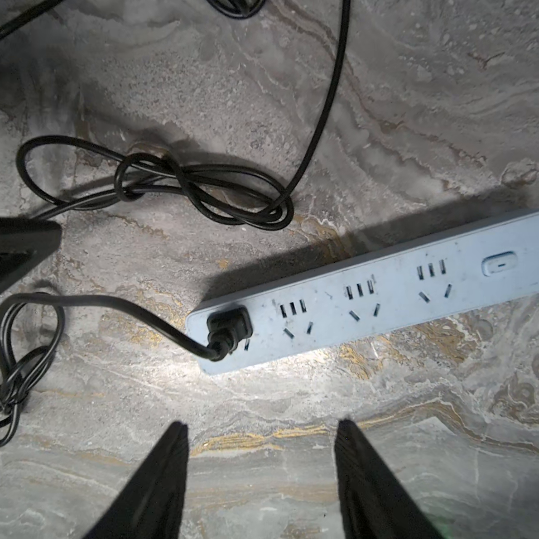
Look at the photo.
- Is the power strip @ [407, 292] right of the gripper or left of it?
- right
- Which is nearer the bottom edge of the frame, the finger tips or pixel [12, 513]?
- pixel [12, 513]
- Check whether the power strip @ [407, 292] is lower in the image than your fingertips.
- no
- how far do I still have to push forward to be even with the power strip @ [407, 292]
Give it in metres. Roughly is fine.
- about 0.10 metres
